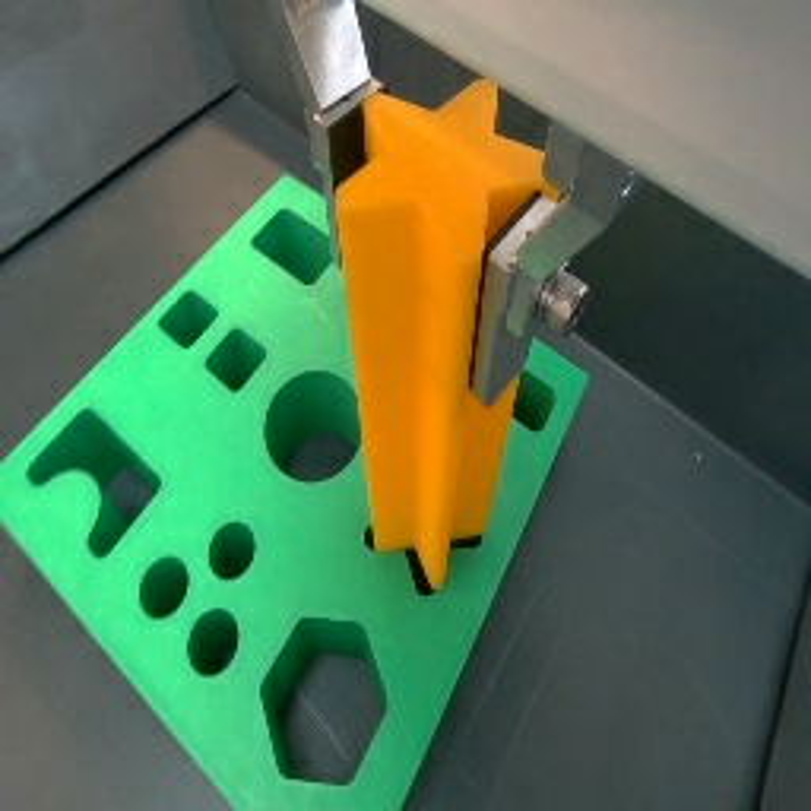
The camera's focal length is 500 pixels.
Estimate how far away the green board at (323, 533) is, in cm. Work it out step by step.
Physical size ≈ 22.5 cm
Endpoints: (90, 378), (473, 632)
Size in the image = √((473 - 90)² + (632 - 378)²) = 460 px
Depth = focal length × physical size / size in the image = 500 × 22.5 / 460 = 24.5 cm
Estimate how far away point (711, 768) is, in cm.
24.3
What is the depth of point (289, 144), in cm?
44.6
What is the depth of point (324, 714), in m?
0.246
